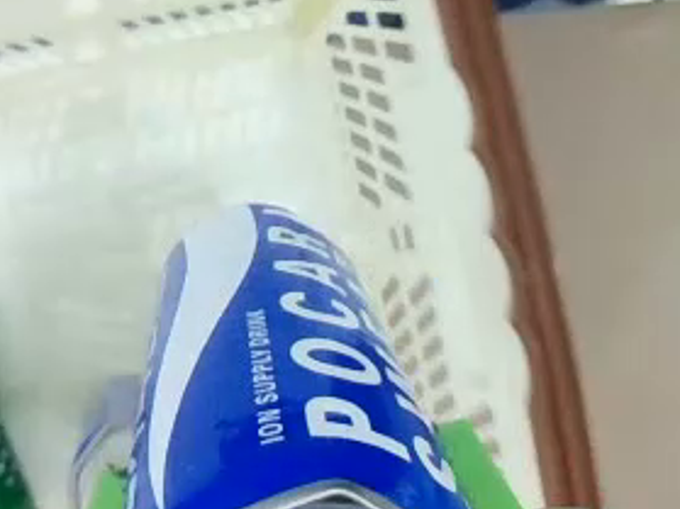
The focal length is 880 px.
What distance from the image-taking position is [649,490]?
0.508 metres

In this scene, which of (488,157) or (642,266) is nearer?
(488,157)

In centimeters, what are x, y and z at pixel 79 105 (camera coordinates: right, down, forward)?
(-12.9, -7.4, 41.9)

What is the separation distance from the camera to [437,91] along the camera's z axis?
0.297 m

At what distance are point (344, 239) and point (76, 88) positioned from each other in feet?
0.506

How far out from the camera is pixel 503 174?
282 mm

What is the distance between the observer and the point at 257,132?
44.2cm

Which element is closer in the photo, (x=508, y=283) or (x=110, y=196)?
(x=508, y=283)

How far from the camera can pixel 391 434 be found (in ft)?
0.385

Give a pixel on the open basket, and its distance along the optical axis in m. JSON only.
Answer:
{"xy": [515, 205], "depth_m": 0.284}

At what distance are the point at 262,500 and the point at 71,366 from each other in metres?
0.339

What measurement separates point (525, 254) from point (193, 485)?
0.195m

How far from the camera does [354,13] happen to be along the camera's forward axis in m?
0.352

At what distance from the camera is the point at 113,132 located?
42.3cm

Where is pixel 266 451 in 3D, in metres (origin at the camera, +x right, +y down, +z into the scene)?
(-0.009, 0.025, 0.110)

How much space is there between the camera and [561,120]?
494 millimetres

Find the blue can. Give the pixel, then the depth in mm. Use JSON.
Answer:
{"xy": [298, 386], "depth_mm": 125}

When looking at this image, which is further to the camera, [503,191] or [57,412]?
[57,412]

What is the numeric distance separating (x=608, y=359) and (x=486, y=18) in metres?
0.279
